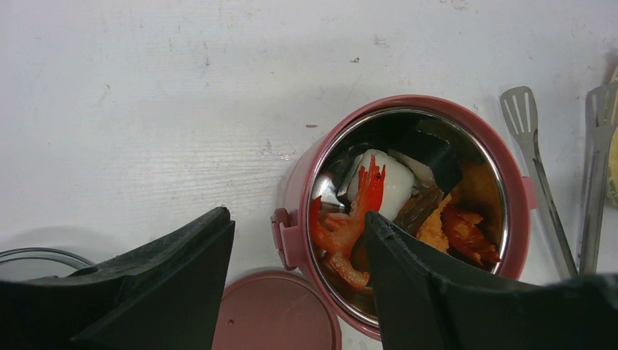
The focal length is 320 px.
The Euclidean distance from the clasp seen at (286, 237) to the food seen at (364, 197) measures 5.4 cm.
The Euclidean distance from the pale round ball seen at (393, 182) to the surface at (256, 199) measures 16.4 cm.
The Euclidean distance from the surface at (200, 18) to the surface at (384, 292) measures 32.7 cm.
